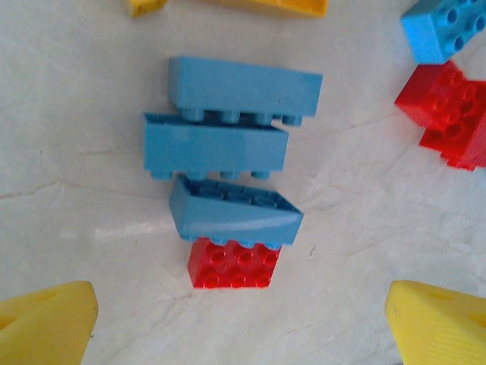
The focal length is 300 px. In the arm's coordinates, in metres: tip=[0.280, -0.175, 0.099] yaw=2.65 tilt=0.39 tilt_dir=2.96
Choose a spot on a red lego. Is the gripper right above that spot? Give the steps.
Red lego: at (231, 263)
Where the gripper would land: (200, 226)
Gap right in the image ≈ 0.018 m
Gap up in the image ≈ -0.032 m
Image right, in the arm's axes = (cos(yaw), sin(yaw)) = (cos(2.65), sin(2.65)) = (-0.882, 0.472)
Image up, in the arm's axes = (-sin(yaw), cos(yaw)) = (-0.472, -0.882)
Move = gap right · image right + gap up · image up = 0.018 · (-0.882, 0.472) + (-0.032) · (-0.472, -0.882) = (-0.001, 0.037) m
Goal = tip + move = (0.280, -0.175) + (-0.001, 0.037) = (0.279, -0.138) m
Length of the move = √((-0.001)² + 0.037²) = 0.037 m
Lined up (within 0.02 m)? 0.037 ≥ 0.02, so no
